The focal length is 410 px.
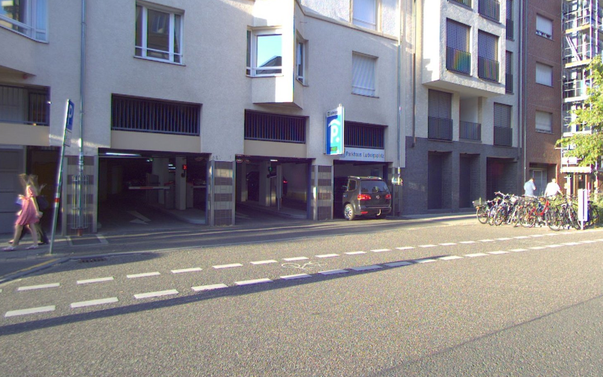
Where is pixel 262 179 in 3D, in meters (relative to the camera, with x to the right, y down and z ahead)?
(-1.86, -0.43, 19.59)

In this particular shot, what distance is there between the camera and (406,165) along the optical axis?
58.5 ft

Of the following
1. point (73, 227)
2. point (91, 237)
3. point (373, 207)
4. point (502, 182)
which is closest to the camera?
point (91, 237)

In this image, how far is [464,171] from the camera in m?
20.9

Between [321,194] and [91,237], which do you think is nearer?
[91,237]

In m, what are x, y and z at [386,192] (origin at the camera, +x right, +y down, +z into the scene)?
(3.33, 0.16, 15.66)

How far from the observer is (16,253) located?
28.2 ft

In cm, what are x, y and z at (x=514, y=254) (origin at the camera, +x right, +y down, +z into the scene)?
(430, 127, 800)

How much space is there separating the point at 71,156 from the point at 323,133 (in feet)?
26.7

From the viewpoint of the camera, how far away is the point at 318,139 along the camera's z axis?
1532 centimetres

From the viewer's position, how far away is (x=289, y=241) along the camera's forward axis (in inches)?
403

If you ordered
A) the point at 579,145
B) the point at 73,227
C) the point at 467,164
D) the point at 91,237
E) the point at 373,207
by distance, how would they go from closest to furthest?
the point at 91,237, the point at 73,227, the point at 373,207, the point at 579,145, the point at 467,164

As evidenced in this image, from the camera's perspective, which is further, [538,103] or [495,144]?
[538,103]

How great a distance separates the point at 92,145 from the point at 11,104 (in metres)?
2.54

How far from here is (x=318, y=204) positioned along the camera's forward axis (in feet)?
50.5

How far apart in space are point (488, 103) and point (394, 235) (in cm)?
1353

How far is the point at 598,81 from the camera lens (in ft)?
53.5

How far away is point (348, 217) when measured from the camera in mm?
15143

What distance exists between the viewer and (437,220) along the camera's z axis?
1506 centimetres

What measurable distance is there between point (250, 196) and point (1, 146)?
12.4m

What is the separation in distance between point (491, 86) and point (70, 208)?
60.3ft

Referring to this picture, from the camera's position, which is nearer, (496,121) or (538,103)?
(496,121)

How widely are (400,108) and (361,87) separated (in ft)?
7.12
